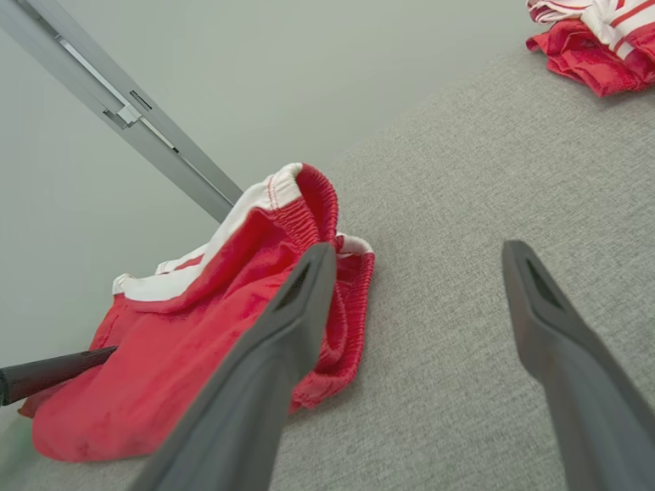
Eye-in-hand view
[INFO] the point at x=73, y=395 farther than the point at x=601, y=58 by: 9 centimetres
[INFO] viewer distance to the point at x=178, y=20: 62 centimetres
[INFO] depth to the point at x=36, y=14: 61 centimetres
